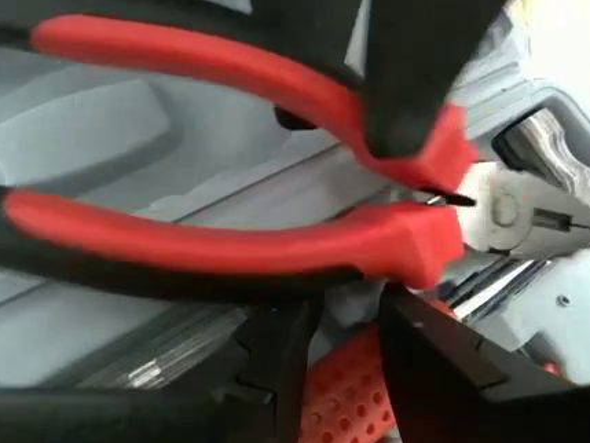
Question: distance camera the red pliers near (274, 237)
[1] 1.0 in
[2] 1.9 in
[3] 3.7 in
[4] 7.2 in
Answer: [3]

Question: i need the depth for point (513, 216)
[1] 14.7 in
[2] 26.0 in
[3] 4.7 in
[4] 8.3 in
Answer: [3]

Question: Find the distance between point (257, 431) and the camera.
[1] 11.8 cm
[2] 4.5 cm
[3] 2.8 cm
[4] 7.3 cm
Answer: [2]

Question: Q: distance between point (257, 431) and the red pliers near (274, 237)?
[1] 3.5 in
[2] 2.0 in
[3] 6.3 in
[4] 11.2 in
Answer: [2]

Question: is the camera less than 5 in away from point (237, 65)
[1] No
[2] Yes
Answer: [2]

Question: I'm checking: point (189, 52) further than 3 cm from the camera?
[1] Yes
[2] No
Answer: [1]

